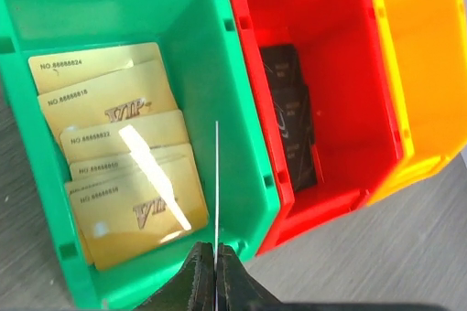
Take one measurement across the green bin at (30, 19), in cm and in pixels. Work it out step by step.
Physical size ≈ 11.6 cm
Edges: (27, 153), (249, 84)
Size in the image = √((249 - 27)² + (153 - 84)²) = 232 px
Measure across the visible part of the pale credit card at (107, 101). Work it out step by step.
Physical size ≈ 2.9 cm
Edges: (100, 77), (113, 121)
Size in the image = √((113 - 100)² + (121 - 77)²) = 46 px
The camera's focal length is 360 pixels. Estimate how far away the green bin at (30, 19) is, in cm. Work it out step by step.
Depth = focal length · physical size / size in the image = 360 · 11.6 / 232 = 18.0 cm
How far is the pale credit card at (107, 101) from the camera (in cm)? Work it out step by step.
Depth = focal length · physical size / size in the image = 360 · 2.9 / 46 = 22.7 cm
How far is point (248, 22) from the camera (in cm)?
19.6
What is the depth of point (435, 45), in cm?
31.2
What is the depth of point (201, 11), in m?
0.197
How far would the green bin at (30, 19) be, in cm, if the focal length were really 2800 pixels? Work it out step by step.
Depth = focal length · physical size / size in the image = 2800 · 11.6 / 232 = 140.0 cm
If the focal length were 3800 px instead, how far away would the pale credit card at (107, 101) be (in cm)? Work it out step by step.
Depth = focal length · physical size / size in the image = 3800 · 2.9 / 46 = 239.6 cm
